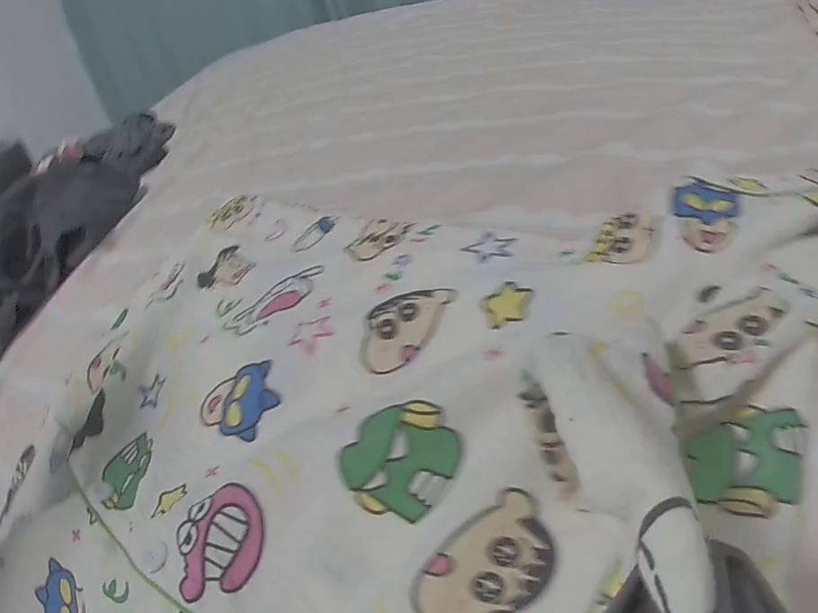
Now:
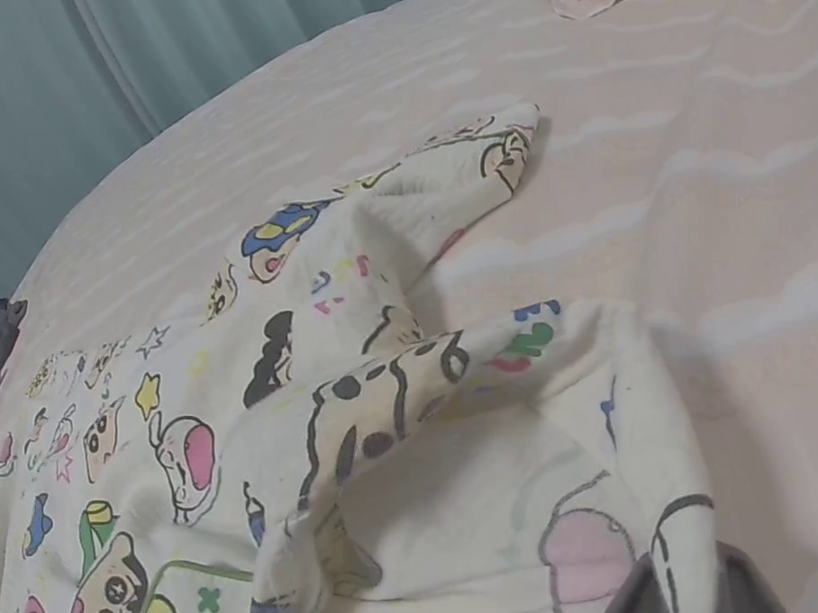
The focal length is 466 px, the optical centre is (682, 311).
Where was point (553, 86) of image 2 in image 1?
out of view
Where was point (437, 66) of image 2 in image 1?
[747, 80]
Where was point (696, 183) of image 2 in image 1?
out of view
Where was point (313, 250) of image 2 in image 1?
[758, 241]
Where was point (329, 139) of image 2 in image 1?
[649, 109]
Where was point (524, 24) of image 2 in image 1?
out of view
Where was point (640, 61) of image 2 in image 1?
out of view
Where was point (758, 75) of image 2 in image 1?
out of view
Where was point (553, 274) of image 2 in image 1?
out of view
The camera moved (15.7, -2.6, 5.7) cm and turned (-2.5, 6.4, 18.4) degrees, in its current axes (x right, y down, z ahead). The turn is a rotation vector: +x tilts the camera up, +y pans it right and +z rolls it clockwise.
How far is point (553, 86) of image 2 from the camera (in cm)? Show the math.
Match in image 1: out of view, so can't triangulate
Depth by eye ≈ 26.9 cm
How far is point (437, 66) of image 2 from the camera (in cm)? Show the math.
Match in image 1: (747, 80)
Lens distortion: too large to triangulate
Depth by eye ≈ 35.4 cm
